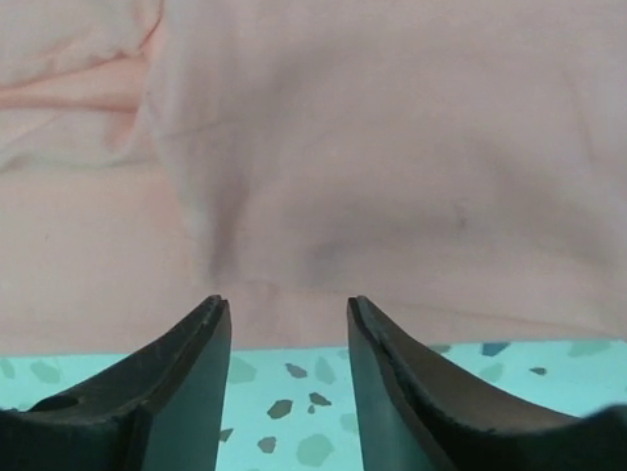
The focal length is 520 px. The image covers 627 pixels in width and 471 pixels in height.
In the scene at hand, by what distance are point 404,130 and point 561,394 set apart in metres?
0.129

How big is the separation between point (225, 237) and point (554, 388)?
14.9cm

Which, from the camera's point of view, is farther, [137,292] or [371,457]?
[137,292]

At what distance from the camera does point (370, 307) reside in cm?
13.3

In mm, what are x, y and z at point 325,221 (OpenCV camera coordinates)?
(4, -5, 197)

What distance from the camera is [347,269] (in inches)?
8.02

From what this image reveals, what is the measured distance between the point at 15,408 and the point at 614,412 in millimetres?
280

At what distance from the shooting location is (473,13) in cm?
16.7

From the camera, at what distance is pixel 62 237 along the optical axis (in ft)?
0.674

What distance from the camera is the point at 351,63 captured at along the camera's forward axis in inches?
6.91

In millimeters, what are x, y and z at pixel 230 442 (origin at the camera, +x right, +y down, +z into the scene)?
(-40, 99, 244)

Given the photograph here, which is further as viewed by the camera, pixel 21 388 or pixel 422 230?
pixel 21 388

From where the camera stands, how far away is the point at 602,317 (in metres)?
0.200

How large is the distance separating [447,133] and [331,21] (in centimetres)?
5.4

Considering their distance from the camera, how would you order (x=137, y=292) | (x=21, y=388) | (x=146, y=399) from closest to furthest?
(x=146, y=399)
(x=137, y=292)
(x=21, y=388)

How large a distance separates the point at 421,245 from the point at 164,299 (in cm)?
10.8

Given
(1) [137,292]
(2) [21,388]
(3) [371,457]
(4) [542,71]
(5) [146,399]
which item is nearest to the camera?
(5) [146,399]

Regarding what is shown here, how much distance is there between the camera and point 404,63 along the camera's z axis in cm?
17.4

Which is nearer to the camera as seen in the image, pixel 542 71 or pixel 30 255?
pixel 542 71

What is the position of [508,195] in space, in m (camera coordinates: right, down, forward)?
(0.069, -0.014, 0.187)

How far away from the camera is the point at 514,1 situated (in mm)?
164

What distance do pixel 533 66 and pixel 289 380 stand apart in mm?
155

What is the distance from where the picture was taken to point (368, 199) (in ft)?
0.631
